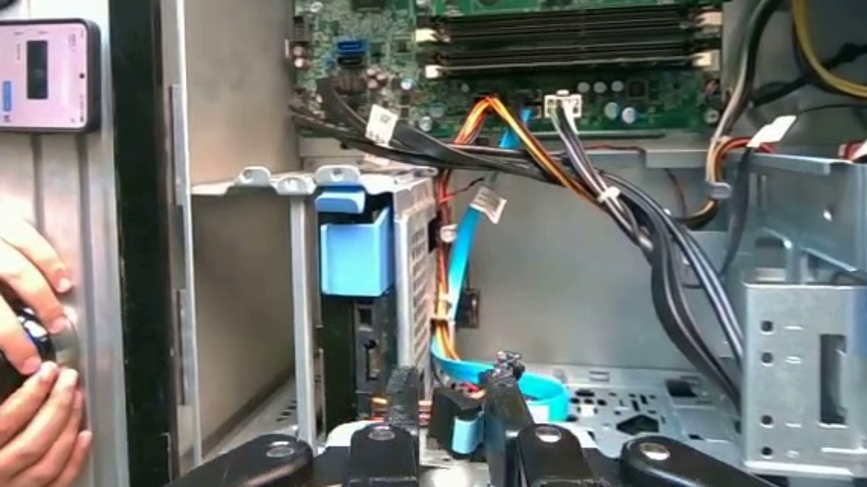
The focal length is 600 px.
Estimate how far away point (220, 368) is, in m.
0.280
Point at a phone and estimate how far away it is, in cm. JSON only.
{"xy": [20, 76], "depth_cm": 42.3}
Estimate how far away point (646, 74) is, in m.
0.327
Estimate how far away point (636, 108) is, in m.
0.328
